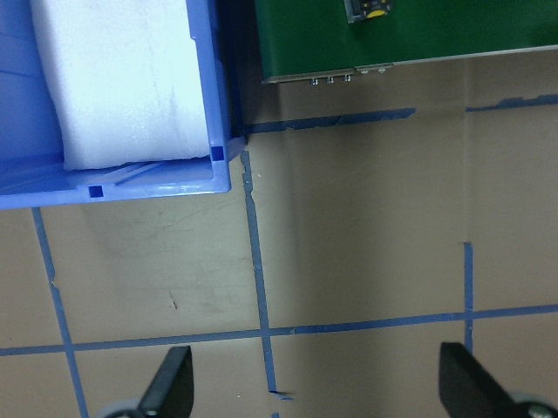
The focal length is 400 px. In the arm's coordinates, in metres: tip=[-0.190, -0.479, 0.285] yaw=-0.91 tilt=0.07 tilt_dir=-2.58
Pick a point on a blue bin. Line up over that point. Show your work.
Blue bin: at (33, 178)
Where the gripper would land: (295, 215)
Error right in the image ~ -0.238 m
Error up in the image ~ 0.055 m
Image right, in the arm's axes = (cos(yaw), sin(yaw)) = (cos(-0.91), sin(-0.91)) = (0.614, -0.790)
Image up, in the arm's axes = (-sin(yaw), cos(yaw)) = (0.790, 0.614)
Move = error right * image right + error up * image up = -0.238 * (0.614, -0.790) + 0.055 * (0.790, 0.614) = (-0.103, 0.222) m
Target = tip + move = (-0.190, -0.479) + (-0.103, 0.222) = (-0.293, -0.257) m
Length of the move = sqrt((-0.103)**2 + 0.222**2) = 0.245 m
Lined up before moving (within 0.02 m)? 0.245 >= 0.02, so no
